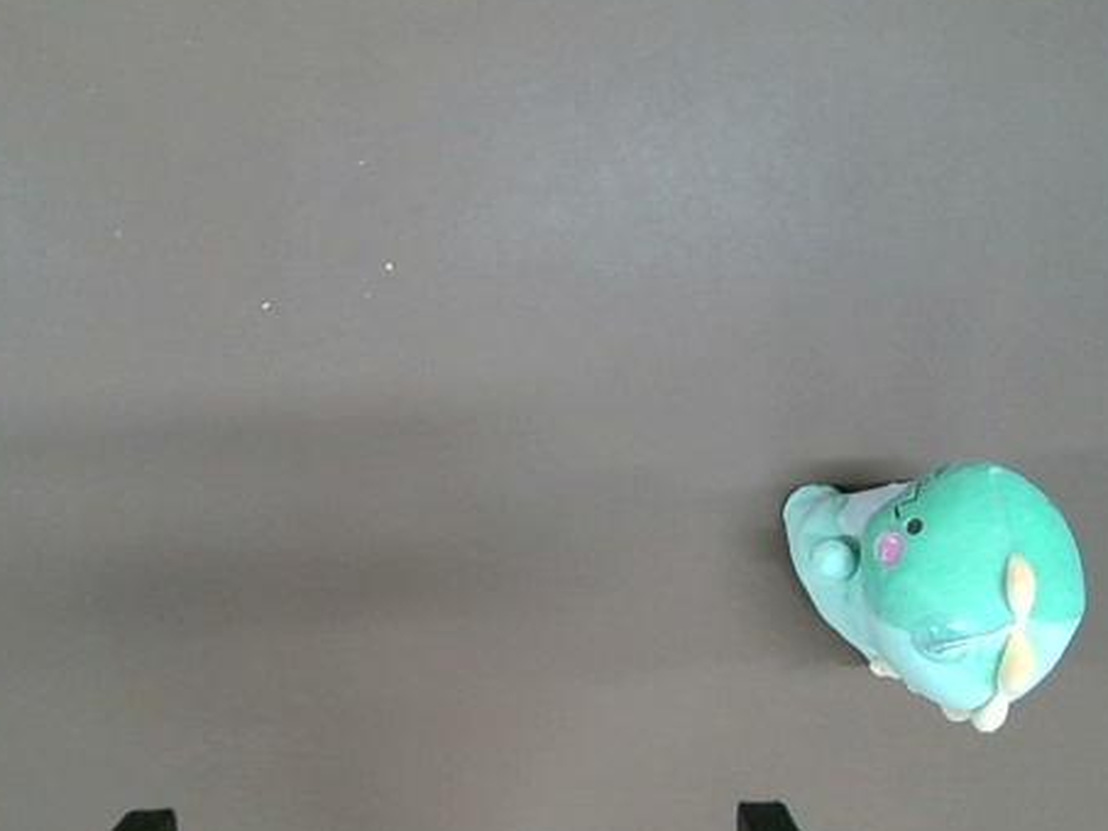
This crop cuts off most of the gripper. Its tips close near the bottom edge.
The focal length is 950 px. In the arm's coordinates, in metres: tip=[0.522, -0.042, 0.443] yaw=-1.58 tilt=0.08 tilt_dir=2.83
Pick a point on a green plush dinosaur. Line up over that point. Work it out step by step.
Green plush dinosaur: pixel (947, 575)
Going straight down, the gripper lands at: (514, 436)
Gap right in the image ≈ 0.208 m
Gap up in the image ≈ -0.044 m
Image right, in the arm's axes = (cos(yaw), sin(yaw)) = (cos(-1.58), sin(-1.58)) = (-0.009, -1.000)
Image up, in the arm's axes = (-sin(yaw), cos(yaw)) = (1.000, -0.009)
Move = gap right * image right + gap up * image up = 0.208 * (-0.009, -1.000) + (-0.044) * (1.000, -0.009) = (-0.046, -0.208) m
Goal = tip + move = (0.522, -0.042) + (-0.046, -0.208) = (0.476, -0.250) m
Length of the move = sqrt((-0.046)^2 + (-0.208)^2) = 0.213 m
Lined up before the move (within 0.02 m)? 0.213 >= 0.02, so no
